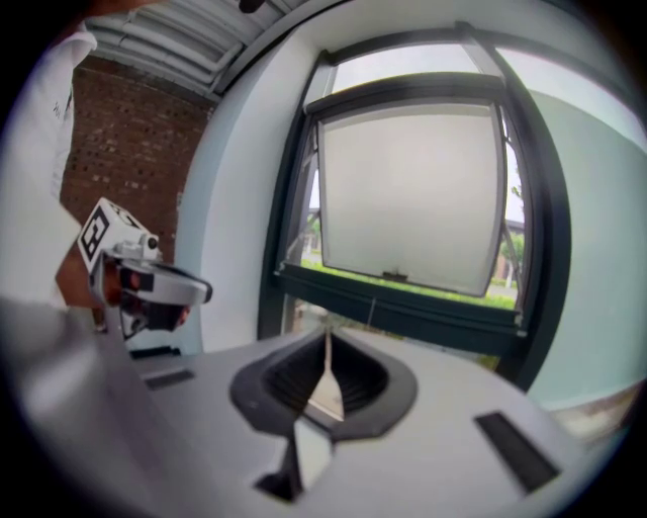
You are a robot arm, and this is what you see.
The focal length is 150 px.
1. What depth does the camera see point x=198, y=262 at?
A. 0.414 meters B. 0.648 meters
A. 0.414 meters
2. Say the depth of point x=219, y=287.
A. 1.109 meters B. 0.720 meters C. 1.709 meters D. 0.467 meters
D. 0.467 meters
3. Measure how far point x=377, y=250 and point x=198, y=262 are from each other.
A. 0.731 meters B. 0.480 meters
A. 0.731 meters
4. Q: distance between point x=400, y=320 and point x=339, y=306?
A. 0.188 meters B. 0.088 meters
A. 0.188 meters
5. Depth to point x=451, y=216, please.
A. 0.492 meters B. 0.059 meters C. 0.242 meters D. 0.119 meters
A. 0.492 meters
6. Give me the depth of point x=377, y=250.
A. 0.709 meters B. 0.367 meters C. 2.645 meters D. 1.369 meters
A. 0.709 meters
